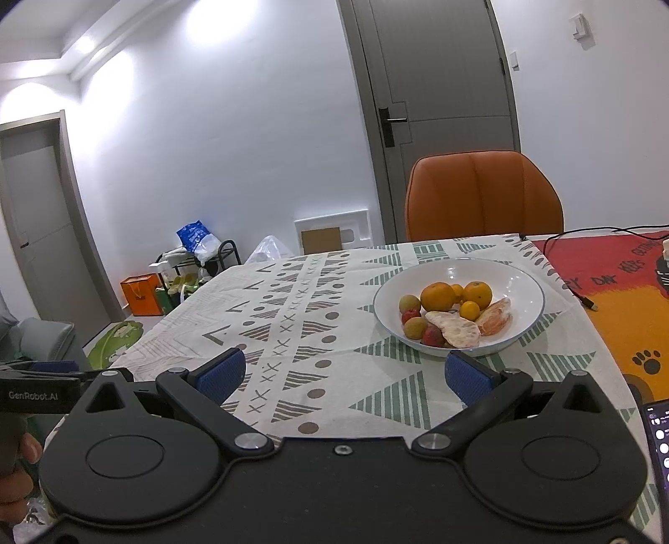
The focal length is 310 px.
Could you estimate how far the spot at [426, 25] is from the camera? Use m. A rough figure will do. 1.30 m.
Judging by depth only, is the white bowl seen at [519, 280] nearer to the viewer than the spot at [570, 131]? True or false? True.
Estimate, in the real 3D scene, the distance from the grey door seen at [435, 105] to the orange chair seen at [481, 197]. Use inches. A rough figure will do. 39 in.
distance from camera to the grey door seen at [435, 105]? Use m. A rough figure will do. 1.50 m.
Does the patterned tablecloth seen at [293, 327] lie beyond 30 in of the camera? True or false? False.
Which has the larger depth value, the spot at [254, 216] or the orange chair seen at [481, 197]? The spot at [254, 216].
